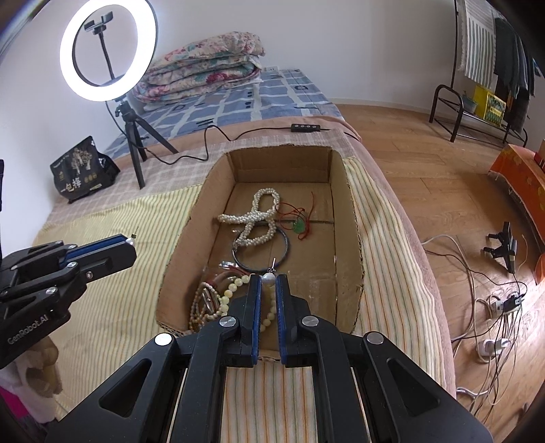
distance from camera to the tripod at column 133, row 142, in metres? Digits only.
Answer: 0.358
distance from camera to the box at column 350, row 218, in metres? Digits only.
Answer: 0.200
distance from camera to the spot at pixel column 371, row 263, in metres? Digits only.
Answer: 0.222
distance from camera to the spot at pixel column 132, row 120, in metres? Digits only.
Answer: 0.343
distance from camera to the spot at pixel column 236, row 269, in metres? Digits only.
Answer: 0.209
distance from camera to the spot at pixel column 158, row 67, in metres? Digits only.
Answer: 0.730
